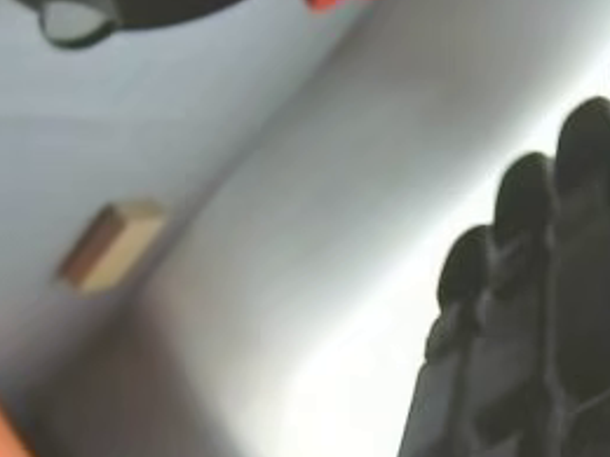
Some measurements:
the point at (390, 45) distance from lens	42.7 cm
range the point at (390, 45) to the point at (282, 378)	21.9 cm
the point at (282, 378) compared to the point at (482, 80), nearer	The point at (482, 80)
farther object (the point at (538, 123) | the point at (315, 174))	The point at (315, 174)
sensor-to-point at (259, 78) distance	41.5 cm
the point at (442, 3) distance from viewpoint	41.1 cm
